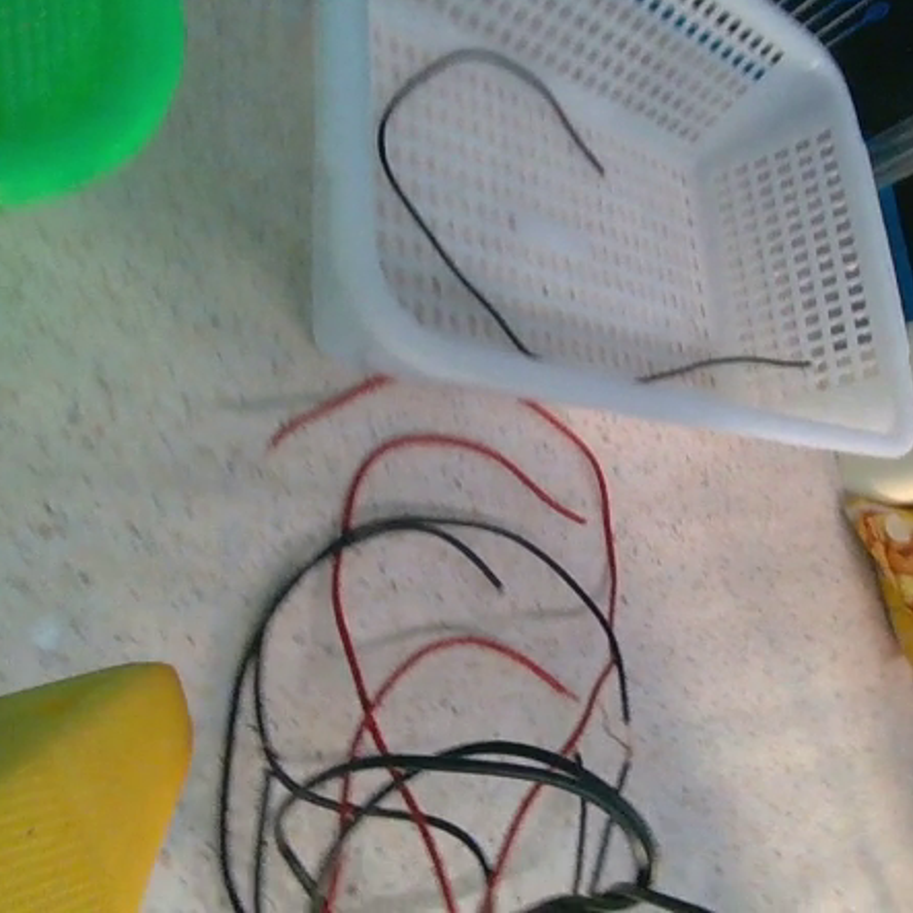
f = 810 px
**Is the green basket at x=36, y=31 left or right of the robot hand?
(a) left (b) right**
a

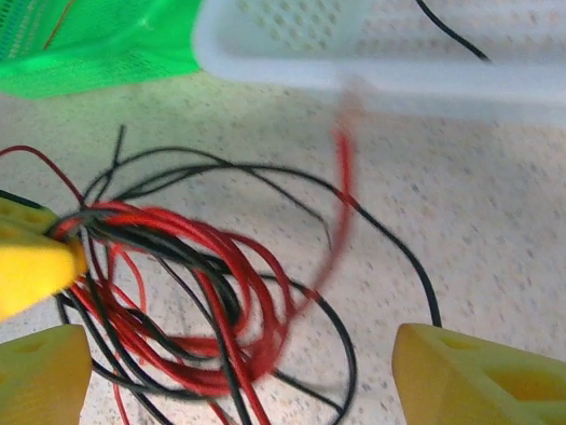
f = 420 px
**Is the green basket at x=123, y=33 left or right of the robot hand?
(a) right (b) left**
b

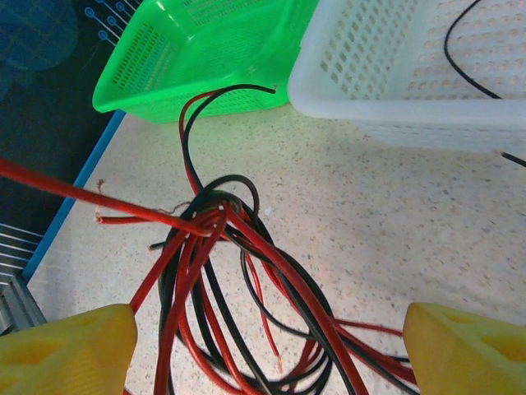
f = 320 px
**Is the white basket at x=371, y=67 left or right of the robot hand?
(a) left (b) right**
b

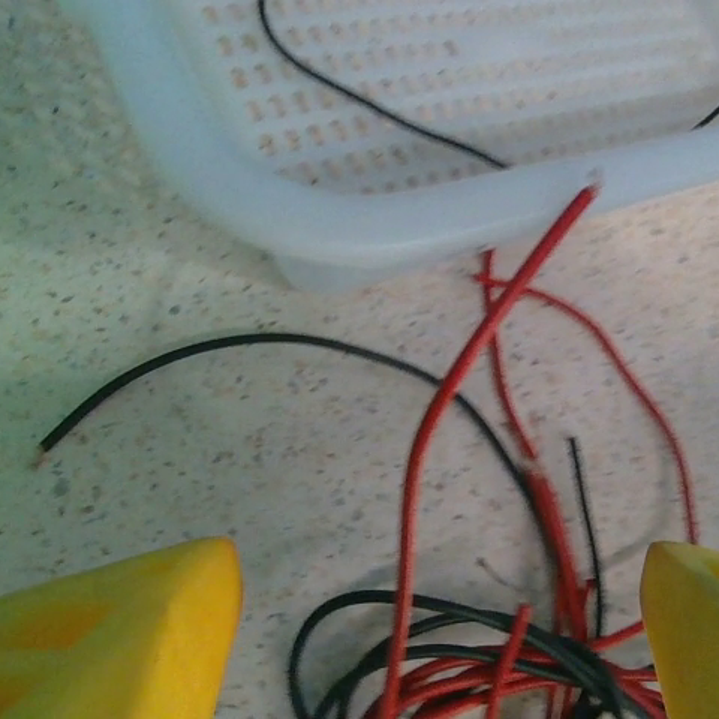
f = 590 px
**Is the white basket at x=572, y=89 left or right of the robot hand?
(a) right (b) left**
a

